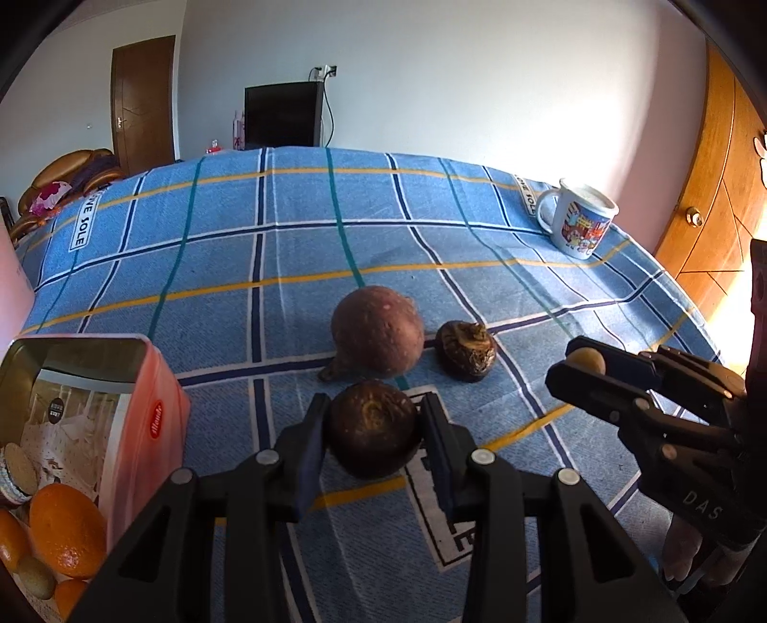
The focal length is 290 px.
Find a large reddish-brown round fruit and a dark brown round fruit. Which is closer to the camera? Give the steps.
Large reddish-brown round fruit: pixel (379, 331), depth: about 13.4 cm
Dark brown round fruit: pixel (372, 432), depth: about 10.1 cm
Comparison: 10.1 < 13.4
Answer: dark brown round fruit
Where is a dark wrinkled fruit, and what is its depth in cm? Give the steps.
Position in the image: (468, 350)
Endpoints: (462, 380), (467, 322)
Span in the image = sqrt((467 - 462)^2 + (380 - 322)^2) = 58 px
Actual span: about 3.5 cm
Distance from the camera = focal length * actual span / span in the image = 290 * 3.5 / 58 = 17.5 cm
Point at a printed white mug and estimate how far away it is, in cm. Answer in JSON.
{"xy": [578, 221], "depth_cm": 30.8}
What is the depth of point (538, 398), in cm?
16.4
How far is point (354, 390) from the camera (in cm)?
10.8
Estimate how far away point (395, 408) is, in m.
0.108
